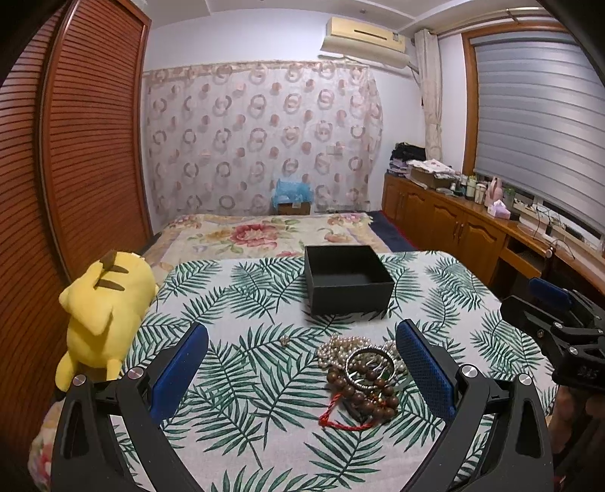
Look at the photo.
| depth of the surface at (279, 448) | 174 millimetres |
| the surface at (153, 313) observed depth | 329 millimetres |
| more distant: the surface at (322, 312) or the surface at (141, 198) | the surface at (141, 198) |
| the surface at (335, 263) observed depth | 449 millimetres |
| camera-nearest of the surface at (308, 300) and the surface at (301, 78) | the surface at (308, 300) |
